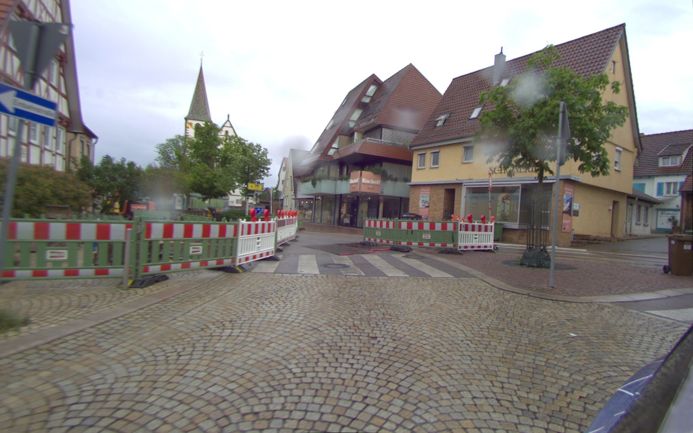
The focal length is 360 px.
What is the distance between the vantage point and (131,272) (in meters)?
5.86

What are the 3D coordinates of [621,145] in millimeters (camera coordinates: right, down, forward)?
(16402, -3759, 20990)

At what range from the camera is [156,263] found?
6.66 meters

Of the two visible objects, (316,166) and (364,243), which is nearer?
(364,243)

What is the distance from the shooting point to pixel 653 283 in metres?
7.32

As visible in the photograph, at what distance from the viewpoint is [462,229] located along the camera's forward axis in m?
12.4

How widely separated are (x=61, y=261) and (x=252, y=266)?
411 centimetres

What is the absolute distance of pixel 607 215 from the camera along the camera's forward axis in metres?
21.0

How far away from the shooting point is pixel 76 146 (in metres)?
21.0

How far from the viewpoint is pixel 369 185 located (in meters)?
28.9

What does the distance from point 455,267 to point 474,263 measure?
2.86 ft

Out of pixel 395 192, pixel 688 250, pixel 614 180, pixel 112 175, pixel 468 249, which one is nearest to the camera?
pixel 688 250

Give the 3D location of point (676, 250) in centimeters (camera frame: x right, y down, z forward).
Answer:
(818, 89, 876)

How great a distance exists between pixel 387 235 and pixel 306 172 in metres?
31.4

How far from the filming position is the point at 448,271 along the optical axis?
8251 mm

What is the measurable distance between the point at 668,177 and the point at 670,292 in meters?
40.3

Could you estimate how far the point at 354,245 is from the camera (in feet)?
46.5

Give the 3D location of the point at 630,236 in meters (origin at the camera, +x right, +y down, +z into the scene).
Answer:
(19.73, 1.57, 24.46)

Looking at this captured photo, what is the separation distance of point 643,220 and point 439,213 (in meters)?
17.6

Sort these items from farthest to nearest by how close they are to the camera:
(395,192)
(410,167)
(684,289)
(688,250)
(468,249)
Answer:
(410,167) → (395,192) → (468,249) → (688,250) → (684,289)

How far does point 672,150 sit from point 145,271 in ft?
161

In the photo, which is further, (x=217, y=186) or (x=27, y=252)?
(x=217, y=186)

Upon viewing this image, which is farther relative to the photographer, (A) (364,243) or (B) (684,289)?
(A) (364,243)
